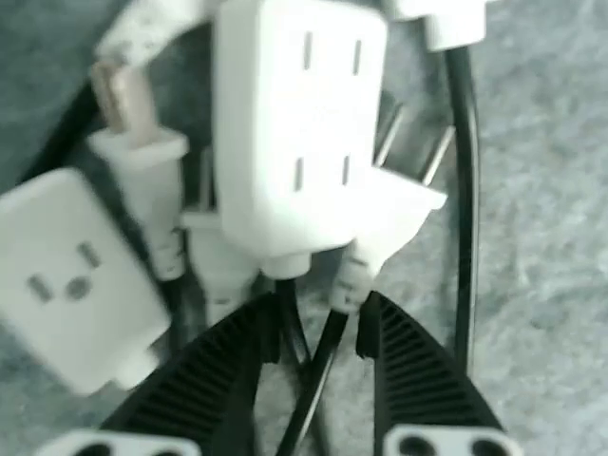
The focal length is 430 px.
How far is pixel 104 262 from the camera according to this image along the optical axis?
0.103m

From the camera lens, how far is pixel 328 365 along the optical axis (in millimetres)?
128

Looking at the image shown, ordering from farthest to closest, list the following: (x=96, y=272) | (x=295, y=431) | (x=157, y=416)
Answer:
(x=295, y=431) > (x=96, y=272) > (x=157, y=416)

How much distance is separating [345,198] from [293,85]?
27 millimetres

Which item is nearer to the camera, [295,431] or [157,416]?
[157,416]

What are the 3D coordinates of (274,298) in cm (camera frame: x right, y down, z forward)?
(-1.2, 2.0, 11.9)

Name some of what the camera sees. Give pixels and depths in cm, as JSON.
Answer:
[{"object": "white outlet block", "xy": [299, 113], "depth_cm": 8.2}, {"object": "white two-prong plug", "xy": [395, 204], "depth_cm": 10.5}]

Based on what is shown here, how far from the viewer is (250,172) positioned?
0.084 metres

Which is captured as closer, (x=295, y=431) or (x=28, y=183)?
(x=28, y=183)

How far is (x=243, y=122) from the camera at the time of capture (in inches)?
3.23

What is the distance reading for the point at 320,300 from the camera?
0.123 metres

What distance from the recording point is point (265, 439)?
146 millimetres

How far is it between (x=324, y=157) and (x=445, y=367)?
2.05 inches

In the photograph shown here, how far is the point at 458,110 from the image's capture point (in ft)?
0.337

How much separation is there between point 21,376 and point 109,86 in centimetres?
10.2

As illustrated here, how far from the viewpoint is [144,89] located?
0.098 metres

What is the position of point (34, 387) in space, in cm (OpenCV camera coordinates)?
(-9.1, 5.1, 13.8)

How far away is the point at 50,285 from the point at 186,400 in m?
0.042
